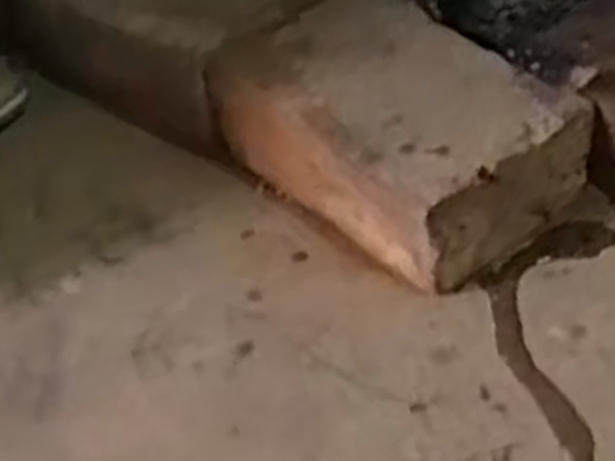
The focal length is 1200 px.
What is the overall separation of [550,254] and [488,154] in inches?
3.89

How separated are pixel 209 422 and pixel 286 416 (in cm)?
5.1

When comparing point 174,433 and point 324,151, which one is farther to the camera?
point 324,151

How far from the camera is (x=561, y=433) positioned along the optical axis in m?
0.77

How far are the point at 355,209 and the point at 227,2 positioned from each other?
0.27m

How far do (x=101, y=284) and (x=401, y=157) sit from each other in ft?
0.83

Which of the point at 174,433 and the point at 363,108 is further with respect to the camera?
the point at 363,108

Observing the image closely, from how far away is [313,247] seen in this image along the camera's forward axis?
0.93 meters

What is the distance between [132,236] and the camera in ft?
3.19

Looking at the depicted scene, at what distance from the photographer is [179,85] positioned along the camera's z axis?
39.12 inches

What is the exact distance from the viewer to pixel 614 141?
911 mm

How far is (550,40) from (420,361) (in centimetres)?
33.3

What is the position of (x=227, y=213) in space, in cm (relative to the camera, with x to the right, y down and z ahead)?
(-6.4, -1.3, 98.2)

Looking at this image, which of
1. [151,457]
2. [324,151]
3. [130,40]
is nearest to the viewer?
[151,457]

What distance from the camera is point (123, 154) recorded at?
1.05m

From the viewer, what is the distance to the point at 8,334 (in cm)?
89.5

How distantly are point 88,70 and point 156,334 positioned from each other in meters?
0.30

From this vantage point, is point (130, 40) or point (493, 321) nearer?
point (493, 321)

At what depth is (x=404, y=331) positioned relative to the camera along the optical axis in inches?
33.86

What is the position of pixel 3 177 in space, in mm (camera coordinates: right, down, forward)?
(-256, -45, 1043)

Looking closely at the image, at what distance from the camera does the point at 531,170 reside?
2.918 ft

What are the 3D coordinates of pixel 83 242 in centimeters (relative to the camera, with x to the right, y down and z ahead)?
(-17.7, 1.0, 97.5)

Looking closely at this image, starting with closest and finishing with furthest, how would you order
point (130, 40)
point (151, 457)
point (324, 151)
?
point (151, 457) < point (324, 151) < point (130, 40)
